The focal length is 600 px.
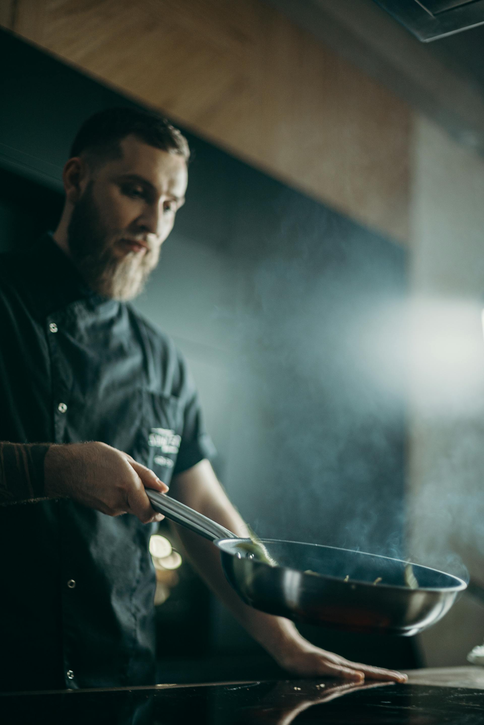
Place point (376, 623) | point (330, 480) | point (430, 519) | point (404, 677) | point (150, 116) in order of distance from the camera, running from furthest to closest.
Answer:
point (430, 519), point (330, 480), point (150, 116), point (404, 677), point (376, 623)

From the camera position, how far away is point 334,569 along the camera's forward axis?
817 mm

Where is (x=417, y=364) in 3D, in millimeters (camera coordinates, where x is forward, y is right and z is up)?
(2162, 628, -7)

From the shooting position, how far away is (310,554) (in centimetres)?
81

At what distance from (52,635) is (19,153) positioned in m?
0.88

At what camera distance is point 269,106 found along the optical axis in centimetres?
175

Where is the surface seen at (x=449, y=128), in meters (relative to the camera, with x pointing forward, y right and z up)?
(2.40, 0.83, 0.93)

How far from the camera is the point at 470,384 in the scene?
2.31 meters

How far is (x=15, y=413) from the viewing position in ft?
3.28

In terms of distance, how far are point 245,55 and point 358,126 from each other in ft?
1.67

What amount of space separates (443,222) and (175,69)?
128cm

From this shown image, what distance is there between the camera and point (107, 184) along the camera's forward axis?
3.97 feet

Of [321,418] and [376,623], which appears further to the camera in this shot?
[321,418]

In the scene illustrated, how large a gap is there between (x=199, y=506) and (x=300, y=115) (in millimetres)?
1255

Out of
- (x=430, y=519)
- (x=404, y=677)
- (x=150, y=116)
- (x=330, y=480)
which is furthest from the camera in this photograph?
(x=430, y=519)

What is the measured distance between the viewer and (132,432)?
1129mm

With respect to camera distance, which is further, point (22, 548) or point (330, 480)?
point (330, 480)

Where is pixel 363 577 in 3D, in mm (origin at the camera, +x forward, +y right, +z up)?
(818, 165, -291)

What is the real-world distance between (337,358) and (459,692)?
1.09 m

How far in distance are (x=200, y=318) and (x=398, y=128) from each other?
122 centimetres

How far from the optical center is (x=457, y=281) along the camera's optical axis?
7.80 ft

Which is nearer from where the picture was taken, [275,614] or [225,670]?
[275,614]

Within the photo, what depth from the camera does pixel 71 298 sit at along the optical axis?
1116 mm
